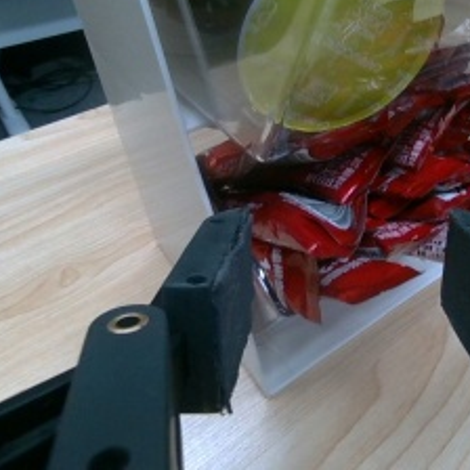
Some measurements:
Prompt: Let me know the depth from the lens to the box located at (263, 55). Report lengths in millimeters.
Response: 104 mm

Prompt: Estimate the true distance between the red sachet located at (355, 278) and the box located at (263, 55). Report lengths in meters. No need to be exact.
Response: 0.07 m

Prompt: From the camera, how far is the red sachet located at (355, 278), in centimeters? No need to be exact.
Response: 14 cm

